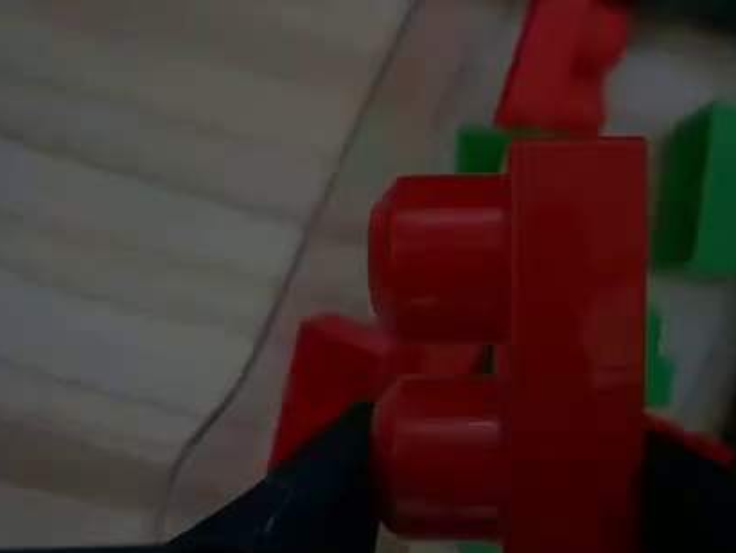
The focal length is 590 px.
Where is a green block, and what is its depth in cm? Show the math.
Location: (726, 158)
Edges: (712, 277), (734, 106)
Span in the image = sqrt((734 - 712)**2 + (277 - 106)**2) = 172 px
Real span ~ 6.7 cm
Depth = focal length * real span / span in the image = 590 * 6.7 / 172 = 23.0 cm
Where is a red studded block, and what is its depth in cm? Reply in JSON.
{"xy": [575, 33], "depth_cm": 22.6}
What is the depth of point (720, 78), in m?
0.257
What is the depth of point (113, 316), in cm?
25.4
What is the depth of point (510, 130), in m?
0.222
